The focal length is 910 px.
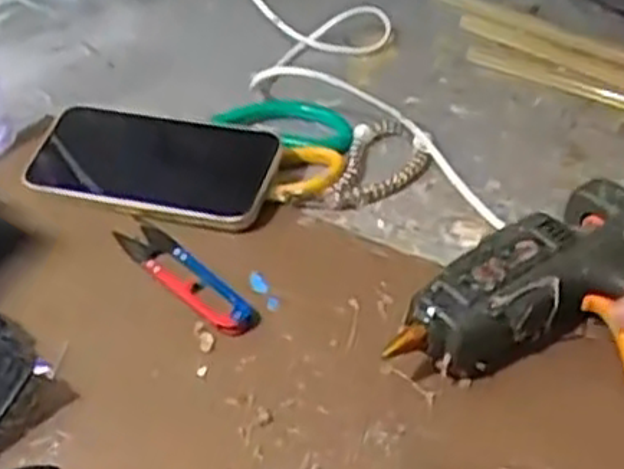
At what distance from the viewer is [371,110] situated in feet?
2.036

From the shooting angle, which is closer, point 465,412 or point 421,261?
point 465,412

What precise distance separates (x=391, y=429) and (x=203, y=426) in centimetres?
9.2

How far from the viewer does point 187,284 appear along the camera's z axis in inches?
20.14

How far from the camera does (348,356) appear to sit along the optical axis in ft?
1.555

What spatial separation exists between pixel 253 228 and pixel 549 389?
0.675 ft

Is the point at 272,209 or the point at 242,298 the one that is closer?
the point at 242,298

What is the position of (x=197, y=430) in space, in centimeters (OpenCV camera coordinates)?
(-5.6, 9.5, 43.9)

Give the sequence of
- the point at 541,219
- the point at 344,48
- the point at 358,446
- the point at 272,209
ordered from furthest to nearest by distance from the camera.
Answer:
the point at 344,48 → the point at 272,209 → the point at 541,219 → the point at 358,446

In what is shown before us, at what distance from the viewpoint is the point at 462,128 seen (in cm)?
61.7

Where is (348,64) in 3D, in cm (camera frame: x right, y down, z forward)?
(2.8, -12.8, 69.4)

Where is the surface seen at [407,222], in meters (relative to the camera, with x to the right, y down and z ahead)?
(0.058, -0.007, 0.552)

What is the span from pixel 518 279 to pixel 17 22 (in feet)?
1.630

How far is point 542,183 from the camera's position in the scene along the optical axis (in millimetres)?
581

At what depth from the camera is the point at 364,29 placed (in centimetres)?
72.2

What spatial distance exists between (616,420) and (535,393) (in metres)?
0.040

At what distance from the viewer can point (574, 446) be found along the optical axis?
418 mm

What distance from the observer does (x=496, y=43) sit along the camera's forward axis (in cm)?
69.6

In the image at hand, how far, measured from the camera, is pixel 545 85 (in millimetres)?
650

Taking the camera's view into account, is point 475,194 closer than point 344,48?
Yes

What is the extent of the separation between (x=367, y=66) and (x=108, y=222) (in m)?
0.237

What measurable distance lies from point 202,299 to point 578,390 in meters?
0.207

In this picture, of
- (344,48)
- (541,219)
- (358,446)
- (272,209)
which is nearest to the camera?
(358,446)
